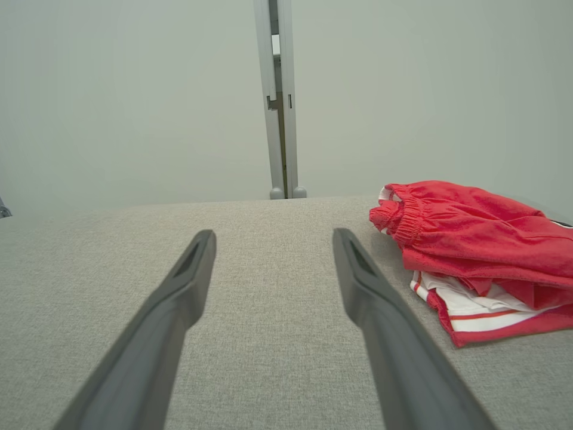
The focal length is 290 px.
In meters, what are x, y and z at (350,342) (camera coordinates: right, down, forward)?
(0.052, 0.105, 0.248)

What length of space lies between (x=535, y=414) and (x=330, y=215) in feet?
0.963

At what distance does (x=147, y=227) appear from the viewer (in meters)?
0.439

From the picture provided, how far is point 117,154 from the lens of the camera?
85.9 cm

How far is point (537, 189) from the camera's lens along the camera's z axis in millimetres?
851

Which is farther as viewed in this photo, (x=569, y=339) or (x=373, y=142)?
(x=373, y=142)

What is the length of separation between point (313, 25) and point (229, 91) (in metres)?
0.258

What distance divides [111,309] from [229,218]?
0.683 feet

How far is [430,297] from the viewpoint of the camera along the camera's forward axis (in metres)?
0.270

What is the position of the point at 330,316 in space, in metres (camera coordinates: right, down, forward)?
(0.039, 0.092, 0.271)

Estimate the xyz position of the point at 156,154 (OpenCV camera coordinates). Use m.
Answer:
(-0.391, -0.182, 0.857)

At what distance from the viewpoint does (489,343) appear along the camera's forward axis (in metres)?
0.243

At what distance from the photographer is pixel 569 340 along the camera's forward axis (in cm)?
24.2

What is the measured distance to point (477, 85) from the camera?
29.07 inches

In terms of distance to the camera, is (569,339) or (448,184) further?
(448,184)

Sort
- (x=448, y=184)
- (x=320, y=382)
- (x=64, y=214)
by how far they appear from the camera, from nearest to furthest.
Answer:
(x=320, y=382), (x=448, y=184), (x=64, y=214)

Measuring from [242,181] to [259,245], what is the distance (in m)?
0.547

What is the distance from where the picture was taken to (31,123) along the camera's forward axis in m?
0.816

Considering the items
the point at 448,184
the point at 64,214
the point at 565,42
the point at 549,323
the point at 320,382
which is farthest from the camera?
the point at 565,42

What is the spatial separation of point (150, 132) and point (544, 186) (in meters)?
1.115

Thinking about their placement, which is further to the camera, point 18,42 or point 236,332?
point 18,42

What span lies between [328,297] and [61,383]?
0.793 ft

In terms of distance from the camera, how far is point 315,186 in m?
0.879
